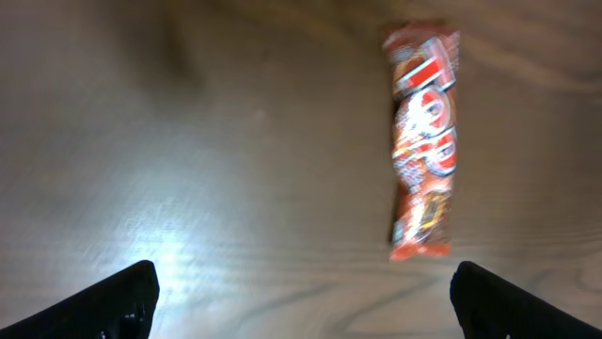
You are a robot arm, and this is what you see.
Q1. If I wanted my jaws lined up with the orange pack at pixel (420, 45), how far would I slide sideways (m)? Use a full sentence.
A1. Lining my fingers up with the orange pack at pixel (420, 45) takes a sideways move of 0.074m right.

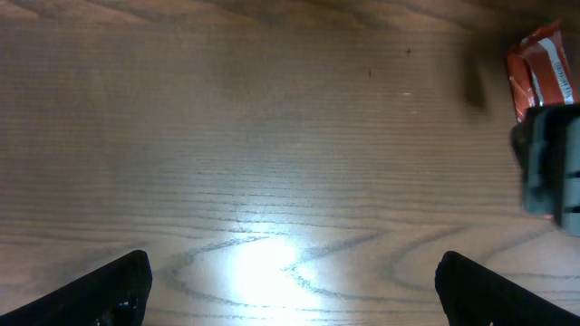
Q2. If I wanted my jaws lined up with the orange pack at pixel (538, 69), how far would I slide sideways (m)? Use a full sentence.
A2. Lining my fingers up with the orange pack at pixel (538, 69) takes a sideways move of 0.200m right.

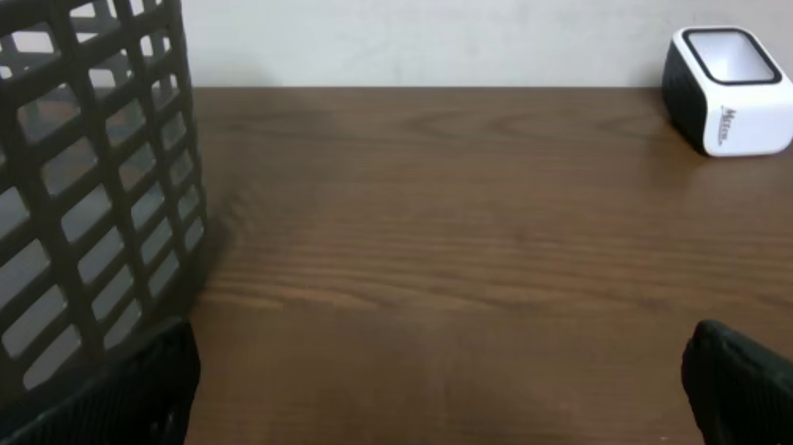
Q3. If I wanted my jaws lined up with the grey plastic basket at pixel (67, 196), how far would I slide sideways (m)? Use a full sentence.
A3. Lining my fingers up with the grey plastic basket at pixel (67, 196) takes a sideways move of 0.142m left.

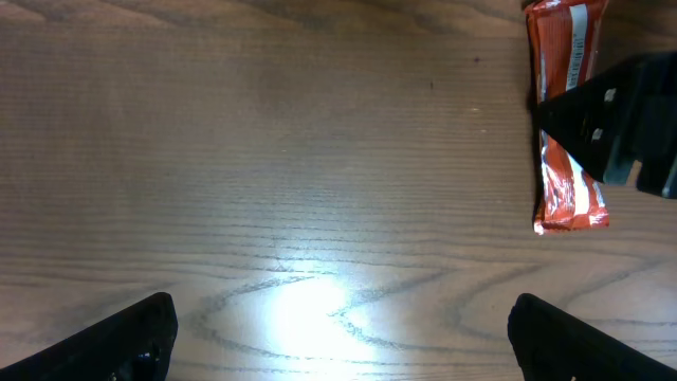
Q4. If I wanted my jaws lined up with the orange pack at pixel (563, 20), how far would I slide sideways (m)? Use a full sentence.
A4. Lining my fingers up with the orange pack at pixel (563, 20) takes a sideways move of 0.162m right.

